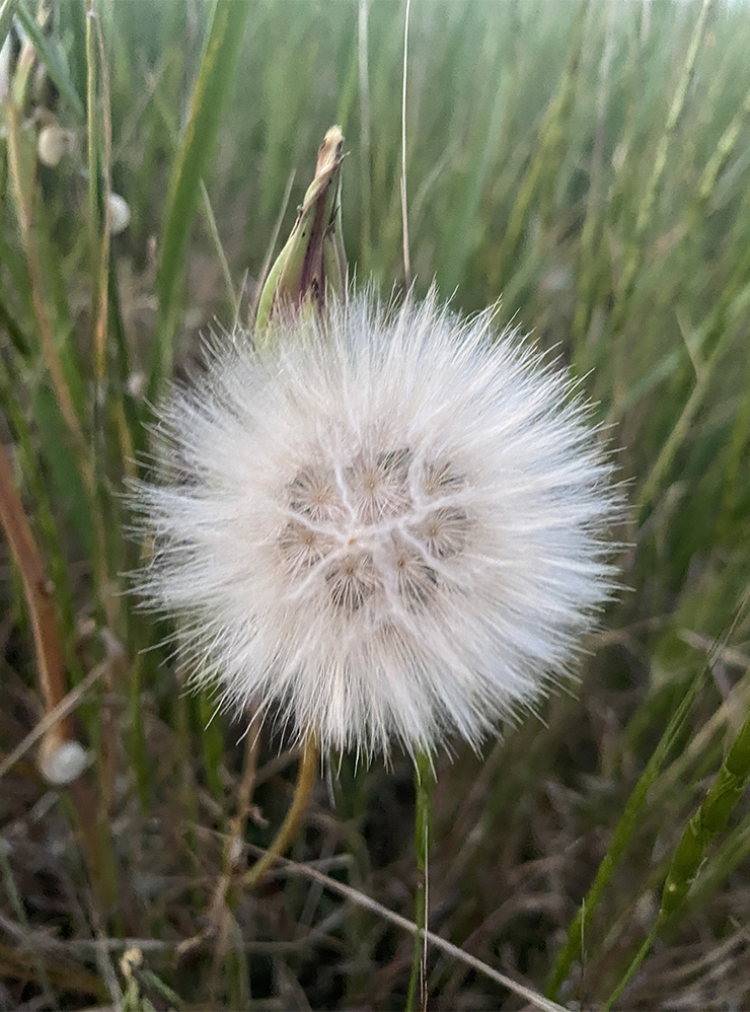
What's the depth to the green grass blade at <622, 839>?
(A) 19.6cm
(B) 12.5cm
B
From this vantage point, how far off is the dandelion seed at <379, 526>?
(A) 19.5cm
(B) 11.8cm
B
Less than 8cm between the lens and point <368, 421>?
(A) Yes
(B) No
B
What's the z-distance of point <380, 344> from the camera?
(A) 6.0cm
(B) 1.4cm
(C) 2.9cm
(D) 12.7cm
D
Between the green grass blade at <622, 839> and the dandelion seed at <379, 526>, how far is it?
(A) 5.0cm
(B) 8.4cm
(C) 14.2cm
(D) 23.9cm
A
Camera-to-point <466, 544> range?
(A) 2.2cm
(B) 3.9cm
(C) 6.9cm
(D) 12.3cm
D
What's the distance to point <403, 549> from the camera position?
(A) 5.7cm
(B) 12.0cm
B
